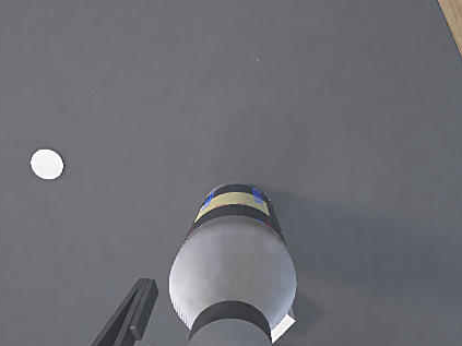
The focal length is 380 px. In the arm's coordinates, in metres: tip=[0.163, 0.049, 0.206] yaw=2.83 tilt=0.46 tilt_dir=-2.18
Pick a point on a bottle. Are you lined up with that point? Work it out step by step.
Bottle: at (234, 278)
Spot straight below the gripper: (274, 180)
Error right in the picture ≈ -0.030 m
Error up in the picture ≈ -0.014 m
Picture right, in the arm's axes = (cos(yaw), sin(yaw)) = (cos(2.83), sin(2.83)) = (-0.952, 0.307)
Picture up, in the arm's axes = (-sin(yaw), cos(yaw)) = (-0.307, -0.952)
Move = error right × picture right + error up × picture up = -0.030 × (-0.952, 0.307) + (-0.014) × (-0.307, -0.952) = (0.033, 0.004) m
New position = tip + move = (0.163, 0.049) + (0.033, 0.004) = (0.196, 0.053) m
Distance to move = √(0.033² + 0.004²) = 0.033 m
Lined up (within 0.02 m)? 0.033 ≥ 0.02, so no
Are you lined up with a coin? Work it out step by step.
Coin: at (47, 164)
Spot straight below the gripper: (274, 180)
Error right in the picture ≈ -0.173 m
Error up in the picture ≈ 0.016 m
Picture right, in the arm's axes = (cos(yaw), sin(yaw)) = (cos(2.83), sin(2.83)) = (-0.952, 0.307)
Picture up, in the arm's axes = (-sin(yaw), cos(yaw)) = (-0.307, -0.952)
Move = error right × picture right + error up × picture up = -0.173 × (-0.952, 0.307) + 0.016 × (-0.307, -0.952) = (0.160, -0.068) m
New position = tip + move = (0.163, 0.049) + (0.160, -0.068) = (0.323, -0.019) m
Distance to move = √(0.160² + (-0.068)²) = 0.174 m
Lined up (within 0.02 m)? 0.174 ≥ 0.02, so no
